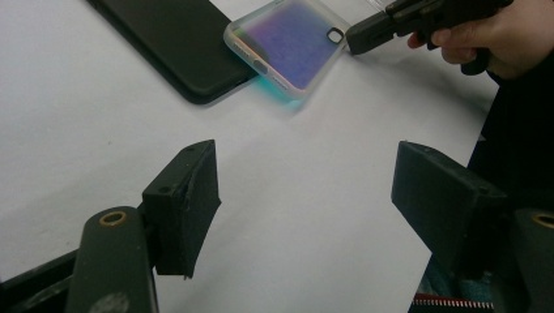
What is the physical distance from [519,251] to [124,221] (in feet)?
0.28

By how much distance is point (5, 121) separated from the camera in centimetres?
13.7

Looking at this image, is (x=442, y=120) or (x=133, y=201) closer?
(x=133, y=201)

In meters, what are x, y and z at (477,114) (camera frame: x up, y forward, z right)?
(0.049, 0.324, 0.231)

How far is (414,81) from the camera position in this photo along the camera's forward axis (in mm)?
306

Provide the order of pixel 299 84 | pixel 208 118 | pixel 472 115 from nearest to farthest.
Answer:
pixel 208 118
pixel 299 84
pixel 472 115

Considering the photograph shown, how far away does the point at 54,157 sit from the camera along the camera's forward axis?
138mm

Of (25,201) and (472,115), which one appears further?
(472,115)

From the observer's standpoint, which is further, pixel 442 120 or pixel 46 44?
pixel 442 120

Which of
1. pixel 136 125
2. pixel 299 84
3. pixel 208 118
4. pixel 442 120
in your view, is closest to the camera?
pixel 136 125

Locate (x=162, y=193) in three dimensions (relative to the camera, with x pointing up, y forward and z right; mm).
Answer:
(-9, 66, -27)

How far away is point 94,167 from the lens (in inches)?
5.60

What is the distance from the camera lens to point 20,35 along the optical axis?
162 millimetres

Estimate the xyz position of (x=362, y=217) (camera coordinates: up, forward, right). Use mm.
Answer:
(-41, 192, 58)

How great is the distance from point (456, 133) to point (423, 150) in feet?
0.78

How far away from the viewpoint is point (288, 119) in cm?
20.9

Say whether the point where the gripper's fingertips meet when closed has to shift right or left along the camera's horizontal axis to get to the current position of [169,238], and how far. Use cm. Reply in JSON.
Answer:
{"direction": "left", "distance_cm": 3.6}

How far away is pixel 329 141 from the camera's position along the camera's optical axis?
0.21 metres

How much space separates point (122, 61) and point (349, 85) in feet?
0.60

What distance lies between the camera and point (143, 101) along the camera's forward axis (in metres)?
0.17

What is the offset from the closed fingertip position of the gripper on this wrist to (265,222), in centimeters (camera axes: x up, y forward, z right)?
(-3.6, 5.2, -1.6)

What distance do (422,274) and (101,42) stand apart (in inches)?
10.21

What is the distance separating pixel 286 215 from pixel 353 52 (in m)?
0.18

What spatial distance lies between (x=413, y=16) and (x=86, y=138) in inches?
10.34

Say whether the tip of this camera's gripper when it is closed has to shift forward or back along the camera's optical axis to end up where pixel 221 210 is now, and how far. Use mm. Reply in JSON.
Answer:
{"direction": "forward", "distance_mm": 45}

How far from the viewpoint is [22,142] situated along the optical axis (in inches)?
5.34

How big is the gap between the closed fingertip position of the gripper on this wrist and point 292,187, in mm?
73
